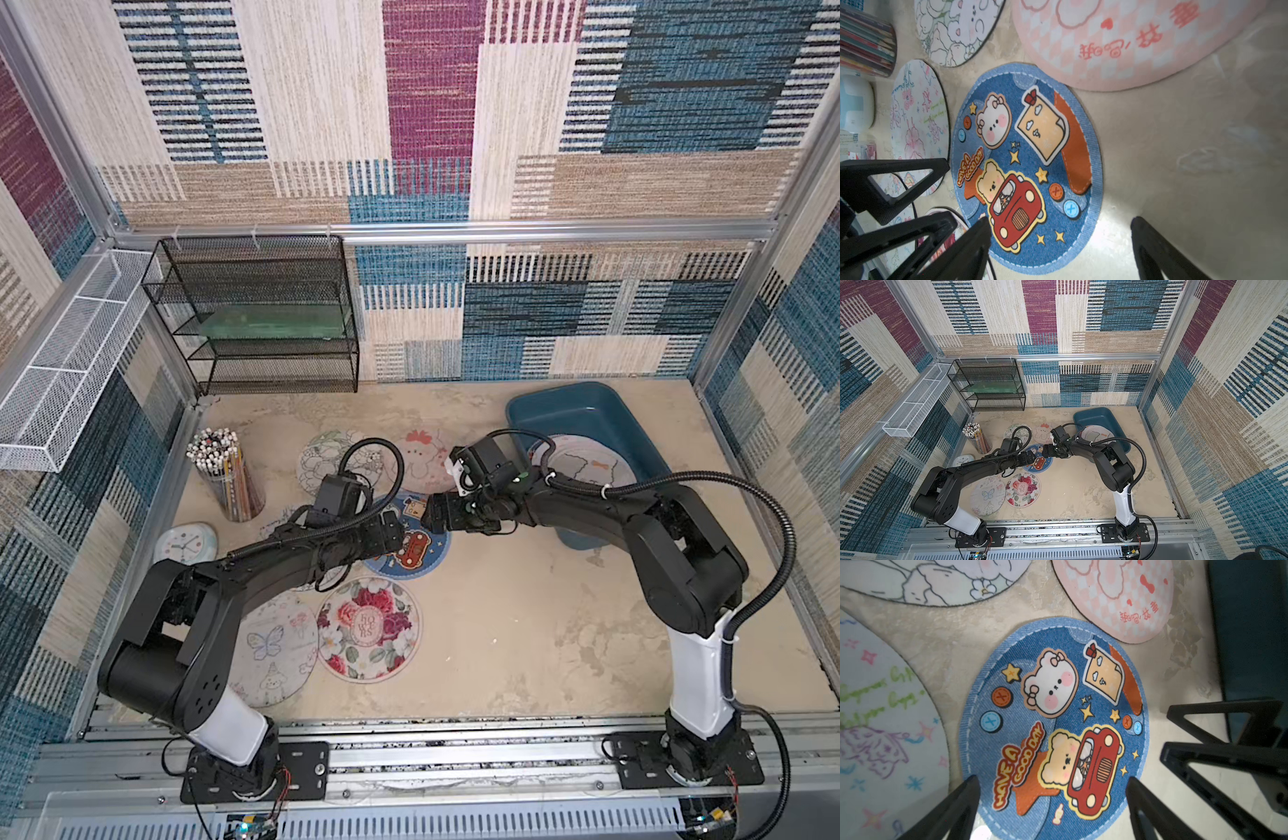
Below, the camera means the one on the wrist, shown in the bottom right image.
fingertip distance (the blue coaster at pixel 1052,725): 4.1 cm
